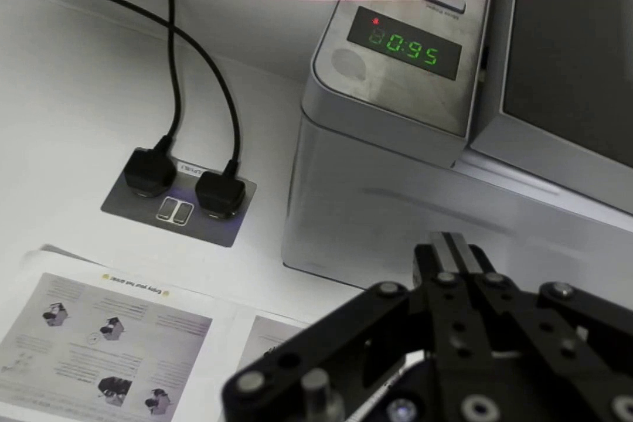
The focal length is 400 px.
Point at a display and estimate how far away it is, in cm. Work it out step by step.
Pixel: (380, 33)
Opposite edges: (352, 22), (458, 62)
Size in pixels = √((458 − 352)² + (62 − 22)²) = 113 px
Real size ≈ 5.6 cm
Distance = focal length × real size ÷ size in pixels = 400 × 5.6 ÷ 113 = 19.8 cm
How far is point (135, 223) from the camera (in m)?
0.449
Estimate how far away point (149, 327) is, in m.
0.413
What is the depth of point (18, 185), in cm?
43.8
